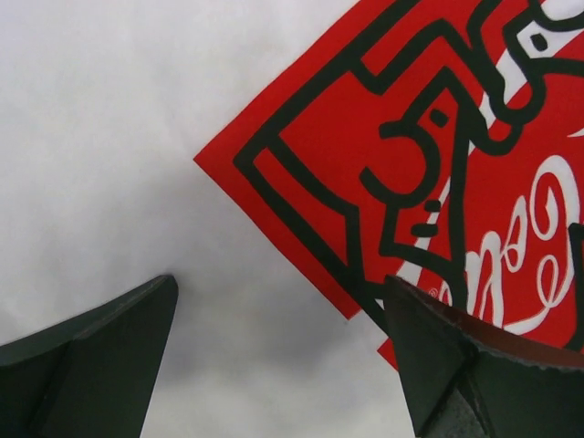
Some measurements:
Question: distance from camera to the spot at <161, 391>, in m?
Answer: 0.156

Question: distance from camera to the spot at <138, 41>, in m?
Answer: 0.134

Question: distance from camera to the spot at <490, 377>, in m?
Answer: 0.067

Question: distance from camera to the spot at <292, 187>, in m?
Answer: 0.155

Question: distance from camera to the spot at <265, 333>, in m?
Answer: 0.162

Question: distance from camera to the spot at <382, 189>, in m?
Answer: 0.164

